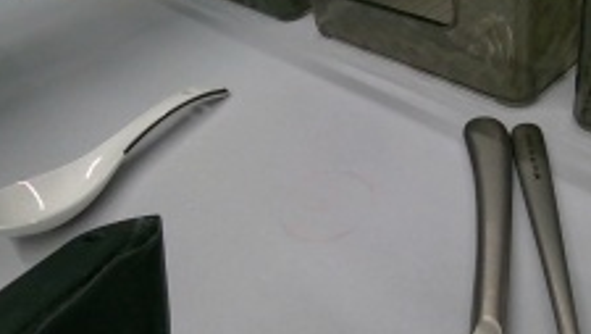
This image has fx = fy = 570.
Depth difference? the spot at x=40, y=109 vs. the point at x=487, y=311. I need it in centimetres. 18.9
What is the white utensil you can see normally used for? Eating soup or scooping food
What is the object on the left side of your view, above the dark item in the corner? It is a white spoon with a dark line along its handle.
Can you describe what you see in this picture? I see a white spoon, two grey metal utensil handles side by side, a dark object in the lower left corner and dark greenish containers along the top, all around a pale surface.
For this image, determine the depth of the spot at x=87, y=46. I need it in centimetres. 41.5
